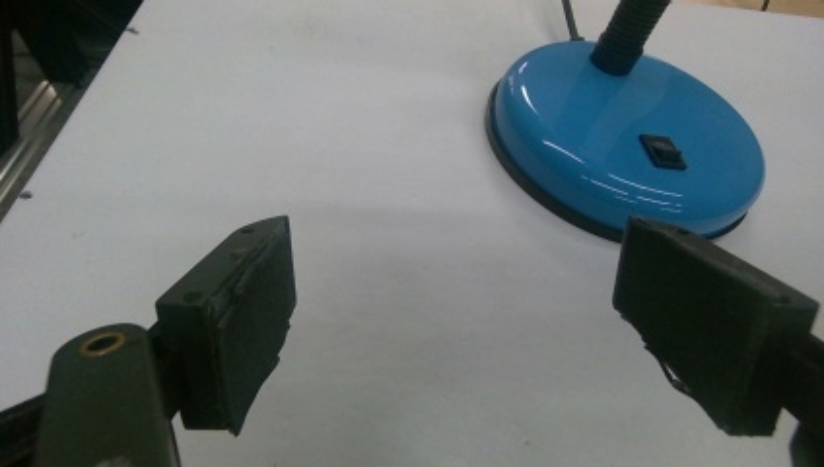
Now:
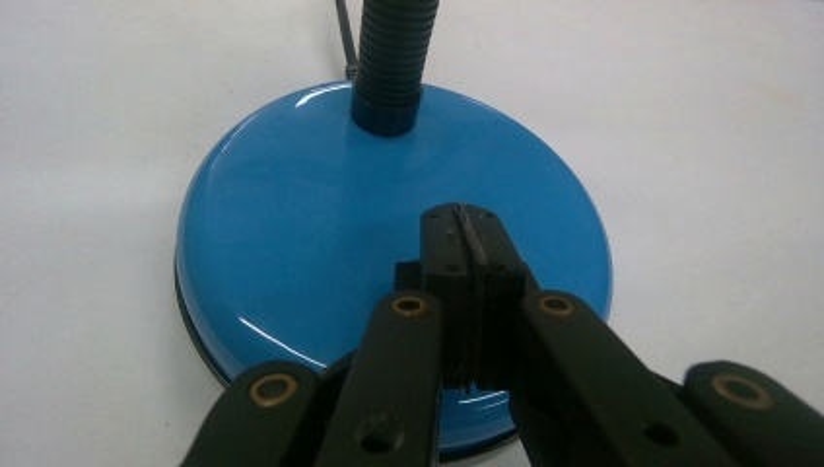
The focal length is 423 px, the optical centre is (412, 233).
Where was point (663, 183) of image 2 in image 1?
[802, 146]
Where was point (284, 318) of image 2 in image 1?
[574, 144]
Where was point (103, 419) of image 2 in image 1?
[467, 183]
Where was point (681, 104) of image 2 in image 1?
out of view
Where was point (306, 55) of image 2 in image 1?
[534, 29]
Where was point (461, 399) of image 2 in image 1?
[669, 200]
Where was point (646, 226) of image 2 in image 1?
[784, 167]
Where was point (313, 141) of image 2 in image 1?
[571, 69]
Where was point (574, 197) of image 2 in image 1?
[738, 125]
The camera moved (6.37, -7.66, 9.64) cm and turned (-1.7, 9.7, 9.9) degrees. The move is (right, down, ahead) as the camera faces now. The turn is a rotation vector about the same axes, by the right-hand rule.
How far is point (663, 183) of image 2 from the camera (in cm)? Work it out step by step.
Match in image 1: (802, 146)
Lens distortion: small
With the camera's turn undone = (802, 146) rotated by (1.7, -9.7, -9.9) degrees = (671, 92)
Shift in y = 92 - 183 = -91 px
Pixels from centre = 92 - 233 = -141 px
Depth = (focal length * move down - pixels from centre * move ahead) / shift = (423 * (-7.66) - (-141) * 9.64) / (-91) = (-3240.18 - (-1359.24)) / (-91) = -1880.94 / (-91) = 20.7 cm
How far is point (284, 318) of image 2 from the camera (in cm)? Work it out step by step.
Match in image 1: (574, 144)
Lens distortion: small
With the camera's turn undone = (574, 144) rotated by (1.7, -9.7, -9.9) degrees = (480, 116)
Shift in y = 116 - 318 = -202 px
Pixels from centre = 116 - 233 = -117 px
Depth = (focal length * move down - pixels from centre * move ahead) / shift = (423 * (-7.66) - (-117) * 9.64) / (-202) = (-3240.18 - (-1127.88)) / (-202) = -2112.3 / (-202) = 10.5 cm
